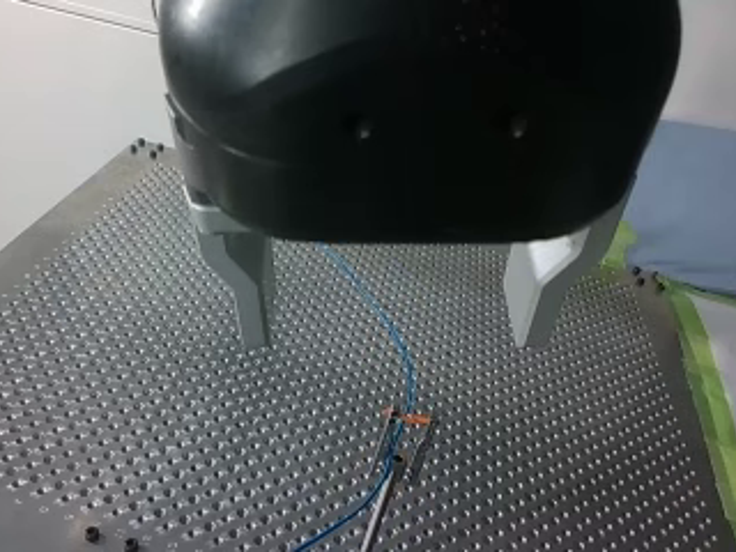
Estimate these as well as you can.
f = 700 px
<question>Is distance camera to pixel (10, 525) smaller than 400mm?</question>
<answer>no</answer>
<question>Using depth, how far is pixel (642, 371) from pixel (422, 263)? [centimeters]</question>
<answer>30.2cm</answer>
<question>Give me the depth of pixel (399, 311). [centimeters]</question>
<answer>83.5cm</answer>
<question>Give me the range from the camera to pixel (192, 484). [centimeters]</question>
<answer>55.9cm</answer>
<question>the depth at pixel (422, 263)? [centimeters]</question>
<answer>94.3cm</answer>
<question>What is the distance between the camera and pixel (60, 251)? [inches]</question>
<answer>31.0in</answer>
